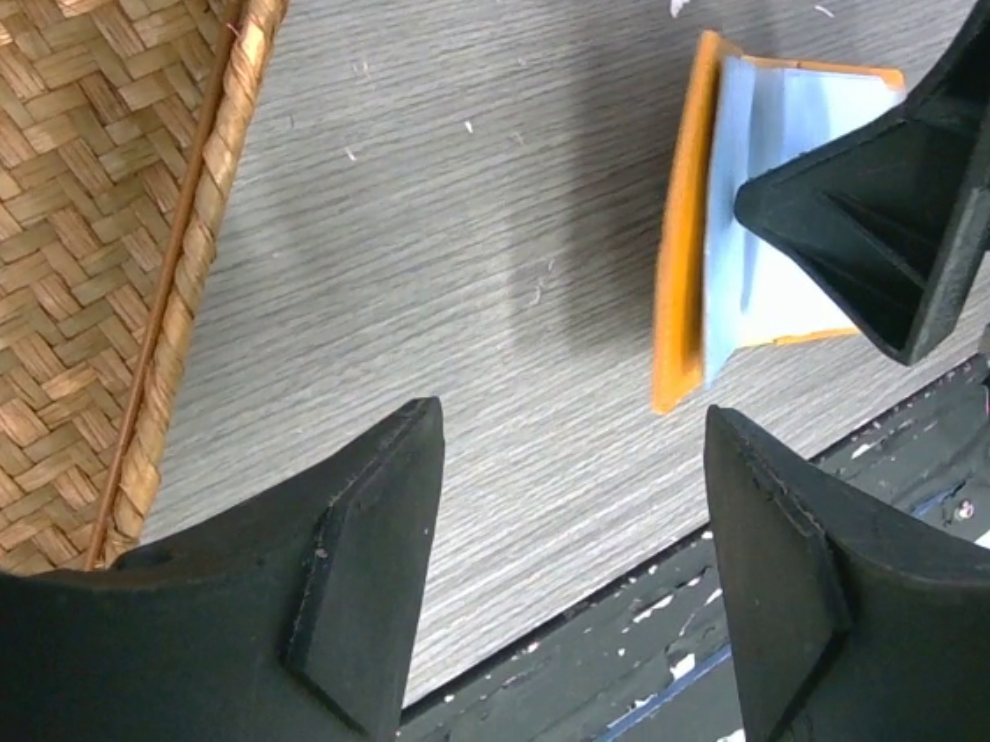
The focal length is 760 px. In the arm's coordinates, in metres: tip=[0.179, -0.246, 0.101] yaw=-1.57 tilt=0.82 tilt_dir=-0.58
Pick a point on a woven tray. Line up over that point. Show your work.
Woven tray: at (58, 21)
Going straight down, the gripper lands at: (416, 329)
Gap right in the image ≈ -0.079 m
Gap up in the image ≈ 0.079 m
Image right, in the arm's axes = (cos(yaw), sin(yaw)) = (cos(-1.57), sin(-1.57)) = (0.001, -1.000)
Image up, in the arm's axes = (-sin(yaw), cos(yaw)) = (1.000, 0.001)
Move = gap right × image right + gap up × image up = -0.079 × (0.001, -1.000) + 0.079 × (1.000, 0.001) = (0.079, 0.079) m
Goal = tip + move = (0.179, -0.246) + (0.079, 0.079) = (0.258, -0.167) m
Distance to move = √(0.079² + 0.079²) = 0.112 m
Lined up to begin with (within 0.02 m)? 0.112 ≥ 0.02, so no
